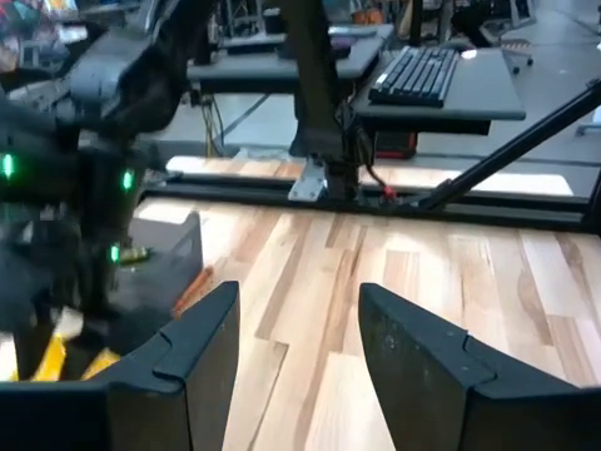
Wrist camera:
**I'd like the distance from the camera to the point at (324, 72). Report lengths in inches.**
20.6 in from the camera.

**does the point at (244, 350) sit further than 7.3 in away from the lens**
yes

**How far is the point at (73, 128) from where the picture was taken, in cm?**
26.6 cm from the camera.

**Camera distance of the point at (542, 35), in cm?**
About 481.2 cm from the camera.

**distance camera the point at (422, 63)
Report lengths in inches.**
Roughly 42.9 in.

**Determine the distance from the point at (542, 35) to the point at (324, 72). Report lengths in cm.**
That's roughly 542.0 cm.

